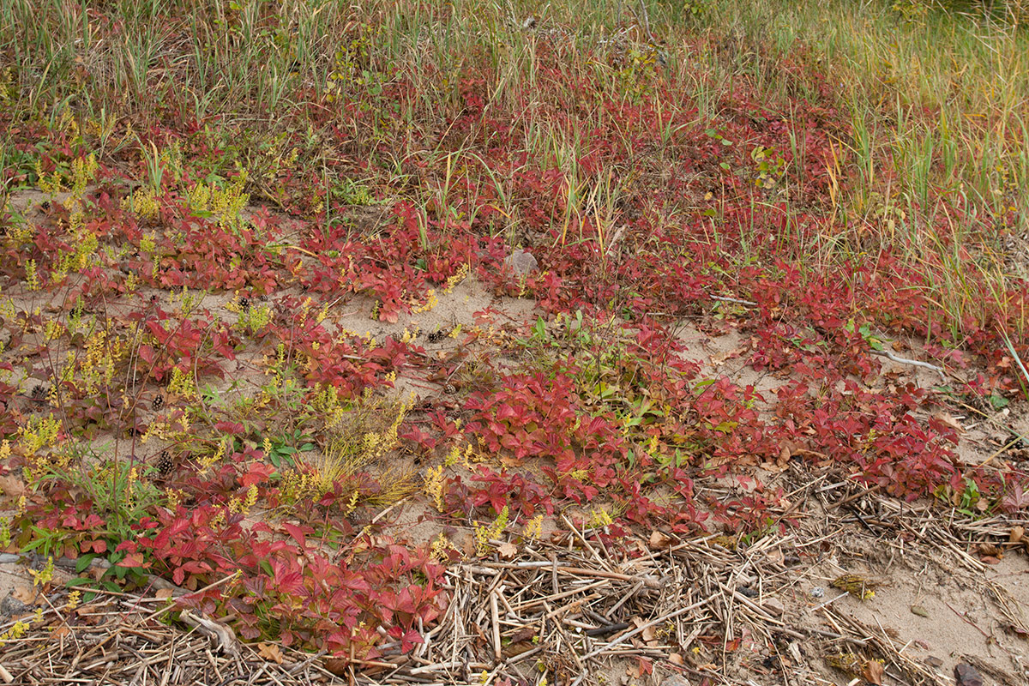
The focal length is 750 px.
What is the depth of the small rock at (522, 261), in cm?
485.9
